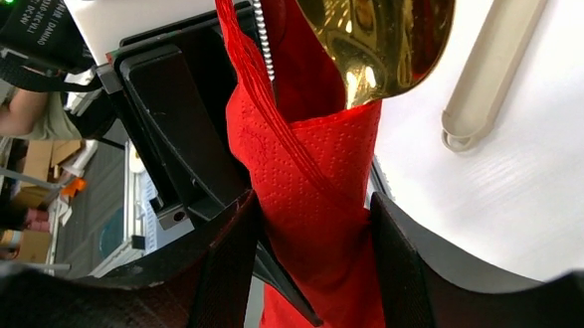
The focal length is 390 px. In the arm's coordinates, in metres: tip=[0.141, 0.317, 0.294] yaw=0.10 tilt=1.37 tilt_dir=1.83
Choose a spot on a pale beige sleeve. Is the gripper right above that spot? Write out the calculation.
Pale beige sleeve: at (494, 59)
Where the gripper would land: (312, 199)
Gap right in the image: about 0.029 m
Gap up in the image: about 0.220 m
Image right, in the arm's axes = (cos(yaw), sin(yaw)) = (cos(0.10), sin(0.10)) = (0.995, 0.100)
Image up, in the arm's axes = (-sin(yaw), cos(yaw)) = (-0.100, 0.995)
Move = gap right * image right + gap up * image up = 0.029 * (0.995, 0.100) + 0.220 * (-0.100, 0.995) = (0.007, 0.222) m
New position = tip + move = (0.141, 0.317) + (0.007, 0.222) = (0.148, 0.539) m
Distance to move = sqrt(0.007^2 + 0.222^2) = 0.222 m
Lined up (within 0.02 m)? 0.222 >= 0.02, so no
